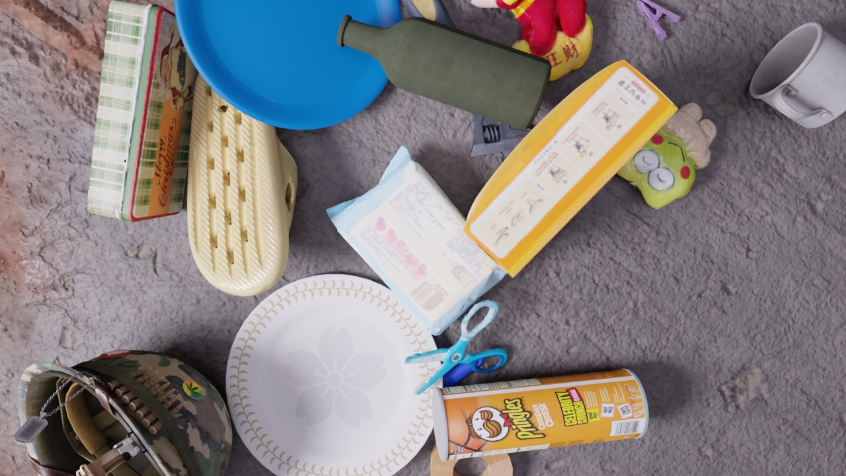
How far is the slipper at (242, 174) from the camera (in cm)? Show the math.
Edges: (198, 78), (256, 295)
True size across the view ≈ 23.6 cm
Size in pixels = √((256 - 198)² + (295 - 78)²) = 225 px
Focal length ≈ 610 px
Depth = focal length · true size / size in pixels = 610 · 23.6 / 225 = 64.0 cm
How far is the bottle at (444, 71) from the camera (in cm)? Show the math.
Edges: (338, 28), (542, 98)
True size across the view ≈ 21.2 cm
Size in pixels = √((542 - 338)² + (98 - 28)²) = 216 px
Depth = focal length · true size / size in pixels = 610 · 21.2 / 216 = 59.9 cm
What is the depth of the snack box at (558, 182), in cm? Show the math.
Edges: (646, 78), (480, 247)
True size across the view ≈ 22.5 cm
Size in pixels = √((646 - 480)² + (247 - 78)²) = 237 px
Depth = focal length · true size / size in pixels = 610 · 22.5 / 237 = 57.9 cm
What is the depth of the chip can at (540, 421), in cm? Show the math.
Edges: (434, 425), (646, 399)
True size across the view ≈ 22.9 cm
Size in pixels = √((646 - 434)² + (425 - 399)²) = 214 px
Depth = focal length · true size / size in pixels = 610 · 22.9 / 214 = 65.3 cm
